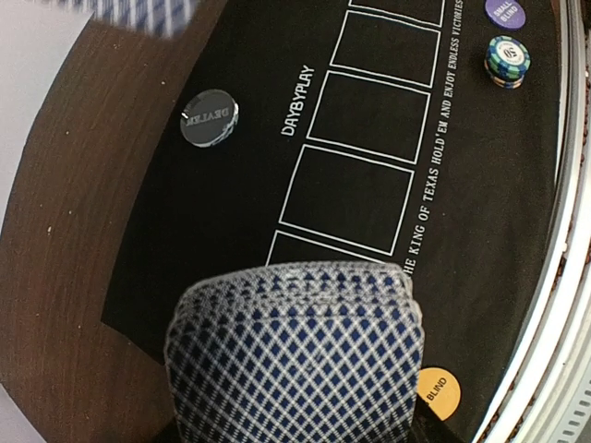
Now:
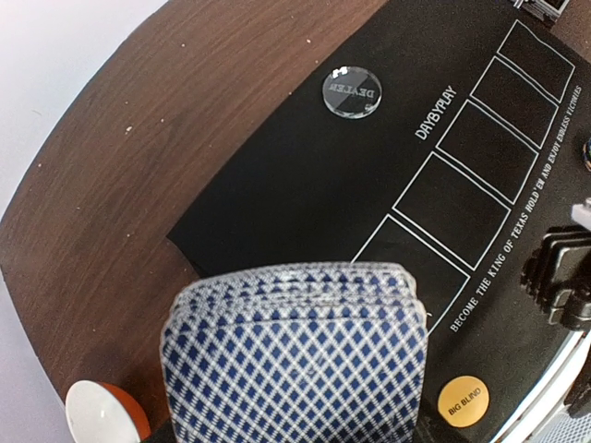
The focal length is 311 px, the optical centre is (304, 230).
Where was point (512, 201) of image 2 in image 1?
[414, 160]
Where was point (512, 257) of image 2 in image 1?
[432, 225]
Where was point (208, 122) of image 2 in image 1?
[103, 200]
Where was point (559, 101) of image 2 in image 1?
[439, 25]
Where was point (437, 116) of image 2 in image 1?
[300, 104]
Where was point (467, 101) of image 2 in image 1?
[329, 73]
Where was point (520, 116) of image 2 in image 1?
[396, 62]
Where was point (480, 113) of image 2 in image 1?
[347, 79]
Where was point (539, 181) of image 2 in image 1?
[440, 124]
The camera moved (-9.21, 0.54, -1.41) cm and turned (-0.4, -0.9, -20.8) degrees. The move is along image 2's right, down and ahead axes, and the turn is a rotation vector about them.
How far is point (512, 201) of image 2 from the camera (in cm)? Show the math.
In image 1: (414, 160)
Lens distortion: too large to triangulate
Estimated depth ≈ 25.2 cm
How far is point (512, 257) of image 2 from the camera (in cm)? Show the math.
In image 1: (432, 225)
Lens distortion: too large to triangulate
Estimated depth ≈ 24.4 cm
